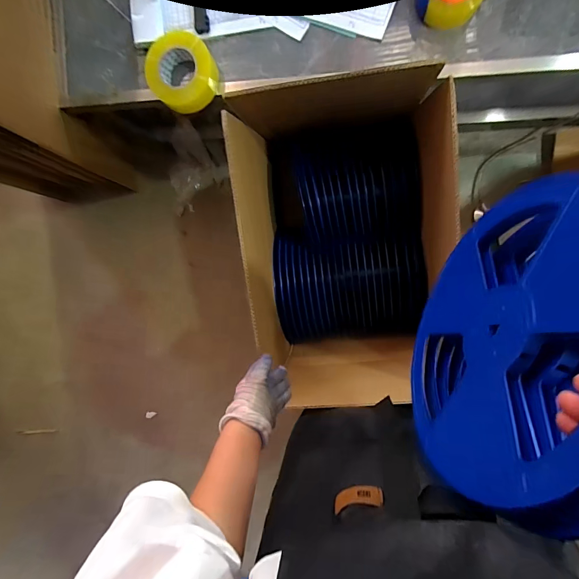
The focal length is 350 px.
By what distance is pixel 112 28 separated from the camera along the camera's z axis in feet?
2.47

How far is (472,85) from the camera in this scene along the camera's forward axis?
110.5 cm

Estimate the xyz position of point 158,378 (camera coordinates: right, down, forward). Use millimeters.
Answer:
(-507, 344, 1365)

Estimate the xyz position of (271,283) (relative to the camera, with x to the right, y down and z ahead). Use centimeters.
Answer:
(-4.1, -1.5, 81.0)

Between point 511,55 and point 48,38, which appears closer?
point 511,55

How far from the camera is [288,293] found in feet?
2.80

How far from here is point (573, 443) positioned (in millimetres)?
247

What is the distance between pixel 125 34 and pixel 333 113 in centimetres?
47.9

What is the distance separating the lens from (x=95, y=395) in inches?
52.39

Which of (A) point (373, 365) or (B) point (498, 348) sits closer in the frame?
(B) point (498, 348)

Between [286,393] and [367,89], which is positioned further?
[367,89]

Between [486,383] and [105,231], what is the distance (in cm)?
138.9

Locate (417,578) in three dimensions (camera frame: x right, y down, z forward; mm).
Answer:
(74, 166, 202)

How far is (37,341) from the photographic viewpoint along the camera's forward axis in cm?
144.6

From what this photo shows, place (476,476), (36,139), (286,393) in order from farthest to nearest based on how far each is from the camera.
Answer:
(36,139) → (286,393) → (476,476)

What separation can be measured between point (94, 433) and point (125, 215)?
823 millimetres

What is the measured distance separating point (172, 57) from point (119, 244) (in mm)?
829

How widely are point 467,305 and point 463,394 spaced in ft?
0.36

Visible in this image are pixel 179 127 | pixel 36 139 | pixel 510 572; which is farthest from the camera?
pixel 179 127

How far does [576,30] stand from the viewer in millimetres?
649

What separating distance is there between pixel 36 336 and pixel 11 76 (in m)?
1.10

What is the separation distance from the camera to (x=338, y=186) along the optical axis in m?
0.79

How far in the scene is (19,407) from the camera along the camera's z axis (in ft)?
4.90
